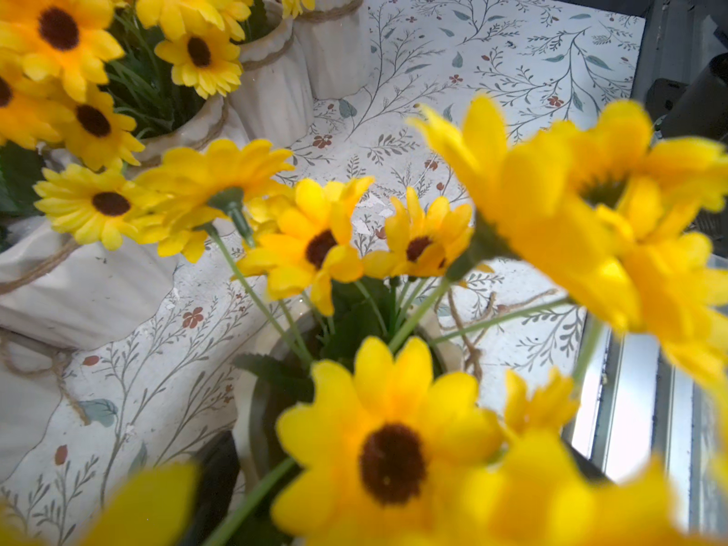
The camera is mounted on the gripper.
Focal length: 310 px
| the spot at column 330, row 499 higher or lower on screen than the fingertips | lower |
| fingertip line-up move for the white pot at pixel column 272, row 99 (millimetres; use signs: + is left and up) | 90, 93 |
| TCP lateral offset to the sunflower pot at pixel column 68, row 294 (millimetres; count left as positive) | 163 |
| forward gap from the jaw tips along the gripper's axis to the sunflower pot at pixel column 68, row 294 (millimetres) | 73 |
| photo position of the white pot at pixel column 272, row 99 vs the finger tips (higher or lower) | higher |
